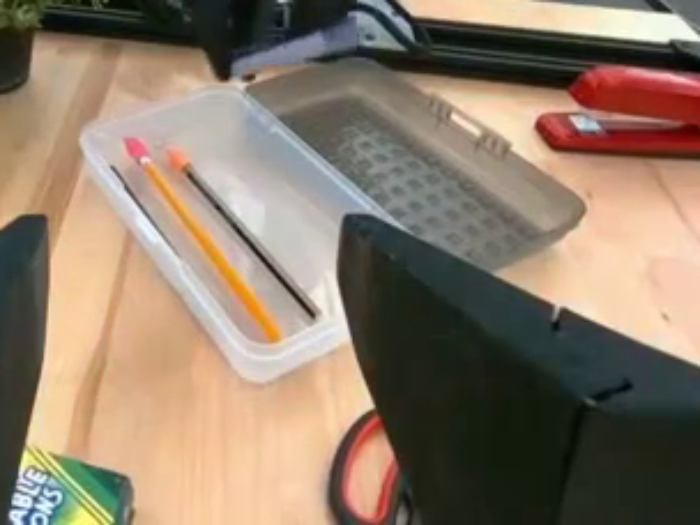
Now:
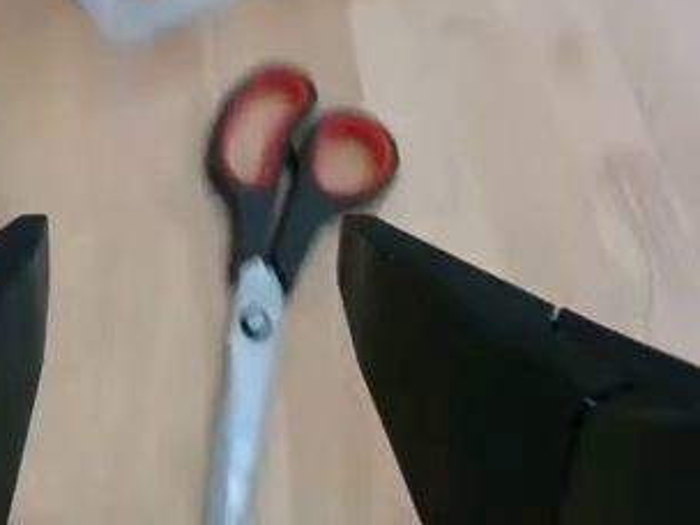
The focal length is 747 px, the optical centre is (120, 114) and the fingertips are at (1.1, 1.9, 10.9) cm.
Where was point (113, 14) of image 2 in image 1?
[244, 357]
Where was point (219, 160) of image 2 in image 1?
[340, 497]
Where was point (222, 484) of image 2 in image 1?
out of view
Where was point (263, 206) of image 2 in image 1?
out of view
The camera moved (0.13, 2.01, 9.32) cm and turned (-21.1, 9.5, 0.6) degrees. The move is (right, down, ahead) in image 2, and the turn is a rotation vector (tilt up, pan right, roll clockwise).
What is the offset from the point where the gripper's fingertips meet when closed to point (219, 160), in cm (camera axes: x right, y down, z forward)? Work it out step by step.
In image 1: (340, 497)
Lens distortion: small, but the parallax is too slight for a reliable depth
Estimated depth ≈ 28.9 cm
Right of the camera = (x - centre x) · depth / focal length = (219 - 120) · 28.9 / 747 = 3.8 cm
Down from the camera = (y - centre y) · depth / focal length = (160 - 114) · 28.9 / 747 = 1.8 cm
From the fingertips = (right, down, depth) - fingertips = (3.8, 1.8, 28.9) - (1.1, 1.9, 10.9) = (2.7, -0.1, 18.0) cm
Between the fingers? no
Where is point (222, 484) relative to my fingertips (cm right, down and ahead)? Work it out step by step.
In image 1: out of view, so can't triangulate
Estimated depth ≈ 22.8 cm
Right of the camera = (x - centre x) · depth / focal length = (222 - 120) · 22.8 / 747 = 3.1 cm
Down from the camera = (y - centre y) · depth / focal length = (484 - 114) · 22.8 / 747 = 11.3 cm
From the fingertips = (right, down, depth) - fingertips = (3.1, 11.3, 22.8) - (1.1, 1.9, 10.9) = (2.0, 9.4, 11.9) cm
Between the fingers? no
